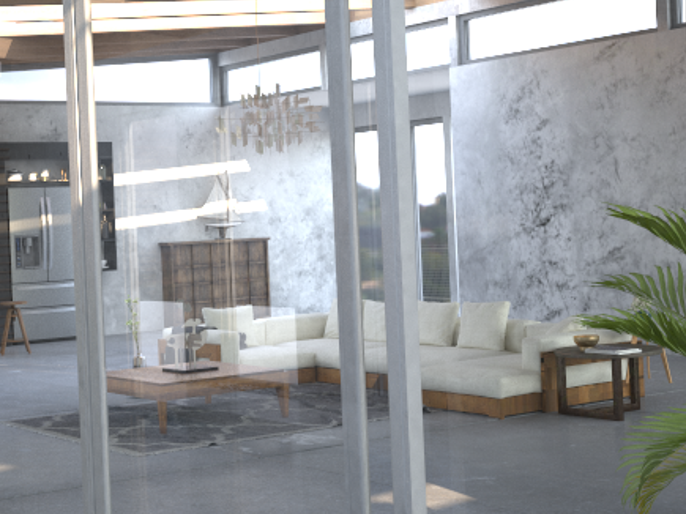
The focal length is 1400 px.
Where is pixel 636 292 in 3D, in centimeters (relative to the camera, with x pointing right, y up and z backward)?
(65, -8, -311)

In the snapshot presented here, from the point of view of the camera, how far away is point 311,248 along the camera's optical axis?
3.95 metres

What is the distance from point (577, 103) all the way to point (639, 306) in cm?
49

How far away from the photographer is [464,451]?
3599 millimetres

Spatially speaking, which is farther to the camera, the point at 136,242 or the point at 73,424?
the point at 73,424

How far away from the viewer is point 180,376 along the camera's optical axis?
458 cm

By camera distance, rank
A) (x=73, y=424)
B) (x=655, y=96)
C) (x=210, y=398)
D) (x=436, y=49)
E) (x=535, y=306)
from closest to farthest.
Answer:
1. (x=655, y=96)
2. (x=535, y=306)
3. (x=436, y=49)
4. (x=210, y=398)
5. (x=73, y=424)

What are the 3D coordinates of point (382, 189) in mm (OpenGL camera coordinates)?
(103, 176, -3664)

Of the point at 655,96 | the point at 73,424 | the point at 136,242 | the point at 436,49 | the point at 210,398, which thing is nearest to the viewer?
the point at 655,96

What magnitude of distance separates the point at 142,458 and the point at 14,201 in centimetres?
135

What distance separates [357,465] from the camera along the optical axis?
151 inches

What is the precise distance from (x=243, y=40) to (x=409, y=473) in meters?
1.40

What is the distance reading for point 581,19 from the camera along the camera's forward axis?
319 cm

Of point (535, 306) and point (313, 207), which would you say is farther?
point (313, 207)

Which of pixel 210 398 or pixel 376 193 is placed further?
pixel 210 398

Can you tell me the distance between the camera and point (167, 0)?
4525 mm

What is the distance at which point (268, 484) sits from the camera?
419 centimetres

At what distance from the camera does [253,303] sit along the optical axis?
420cm

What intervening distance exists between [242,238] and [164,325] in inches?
22.5

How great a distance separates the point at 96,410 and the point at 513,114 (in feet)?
7.55

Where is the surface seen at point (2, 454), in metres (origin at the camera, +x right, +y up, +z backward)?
(-1.41, -0.82, -5.80)

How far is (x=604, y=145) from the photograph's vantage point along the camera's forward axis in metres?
3.16

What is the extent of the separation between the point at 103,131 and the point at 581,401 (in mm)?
2315
